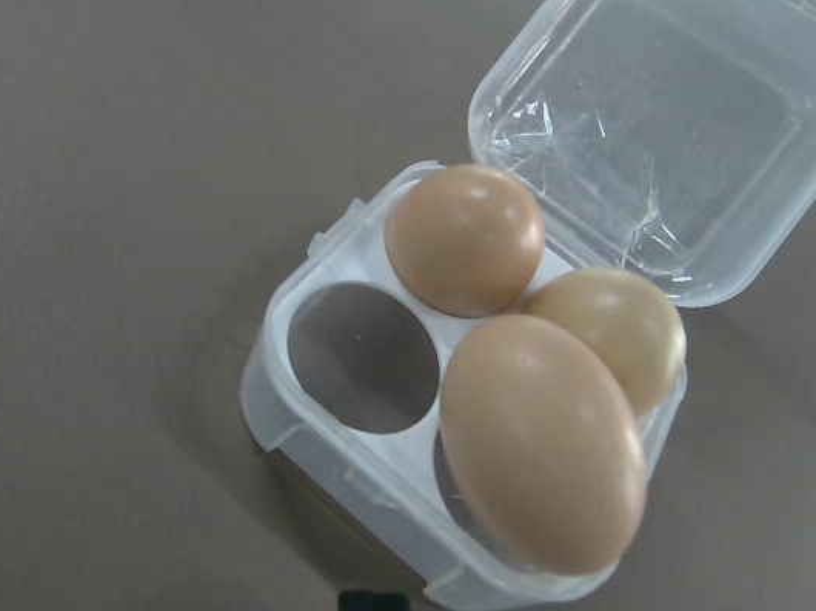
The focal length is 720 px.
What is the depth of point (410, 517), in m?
0.165
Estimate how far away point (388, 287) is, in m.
0.194
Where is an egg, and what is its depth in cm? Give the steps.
Position in the image: (544, 451)
Endpoints: (482, 325), (603, 567)
Size in the image = √((603 − 482)² + (567 − 325)²) = 271 px
Actual size ≈ 5.5 cm
Depth = focal length × actual size / size in the image = 720 × 5.5 / 271 = 14.6 cm
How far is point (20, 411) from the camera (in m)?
0.178
